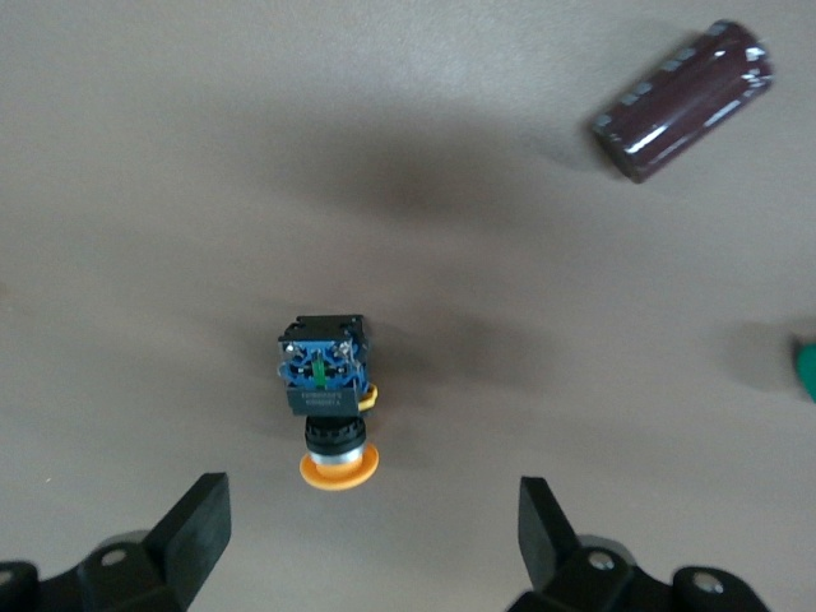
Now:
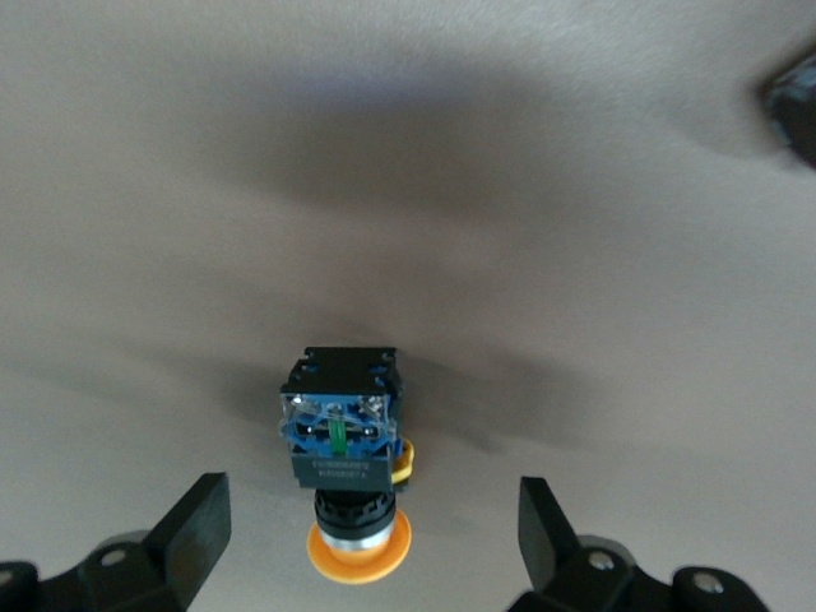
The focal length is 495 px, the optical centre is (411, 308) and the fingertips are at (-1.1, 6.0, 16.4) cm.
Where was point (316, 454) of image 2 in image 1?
[304, 388]
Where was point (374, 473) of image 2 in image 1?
[345, 401]
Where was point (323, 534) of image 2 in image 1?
[311, 454]
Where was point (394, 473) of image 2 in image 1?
[360, 402]
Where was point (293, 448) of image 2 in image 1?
[288, 384]
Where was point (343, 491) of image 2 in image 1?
[324, 417]
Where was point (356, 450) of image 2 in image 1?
[332, 383]
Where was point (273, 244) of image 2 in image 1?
[272, 232]
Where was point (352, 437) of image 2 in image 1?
[329, 374]
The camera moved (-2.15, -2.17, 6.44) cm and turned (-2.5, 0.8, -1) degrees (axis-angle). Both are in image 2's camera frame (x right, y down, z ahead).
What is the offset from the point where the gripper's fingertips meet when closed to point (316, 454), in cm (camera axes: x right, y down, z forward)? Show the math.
Match in image 1: (304, 388)
Lens distortion: small
Corrected for the turn = (304, 388) rotated by (2.5, -0.8, 1) degrees = (296, 364)
Shift in y = 364 - 454 = -90 px
Pixels from centre = 364 - 308 = 56 px
Depth = (focal length * move down - pixels from centre * move ahead) / shift = (495 * (-2.17) - 56 * 6.44) / (-90) = (-1074.15 - 360.64) / (-90) = -1434.79 / (-90) = 15.9 cm
Right of the camera = (x - centre x) * depth / focal length = (316 - 411) * 15.9 / 495 = -3.1 cm
Down from the camera = (y - centre y) * depth / focal length = (454 - 308) * 15.9 / 495 = 4.7 cm
Offset = (right, down, depth) - fingertips = (-3.1, 4.7, 15.9) - (-1.1, 6.0, 16.4) = (-2.0, -1.3, -0.5) cm
Between the fingers? maybe
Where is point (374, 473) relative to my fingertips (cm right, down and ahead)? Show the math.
Match in image 1: (345, 401)
Lens distortion: small
Corrected for the turn = (345, 401) rotated by (2.5, -0.8, 1) degrees = (337, 378)
Shift in y = 378 - 473 = -95 px
Pixels from centre = 378 - 308 = 70 px
Depth = (focal length * move down - pixels from centre * move ahead) / shift = (495 * (-2.17) - 70 * 6.44) / (-95) = (-1074.15 - 450.8) / (-95) = -1524.95 / (-95) = 16.1 cm
Right of the camera = (x - centre x) * depth / focal length = (374 - 411) * 16.1 / 495 = -1.2 cm
Down from the camera = (y - centre y) * depth / focal length = (473 - 308) * 16.1 / 495 = 5.4 cm
Offset = (right, down, depth) - fingertips = (-1.2, 5.4, 16.1) - (-1.1, 6.0, 16.4) = (-0.1, -0.6, -0.3) cm
Between the fingers? yes
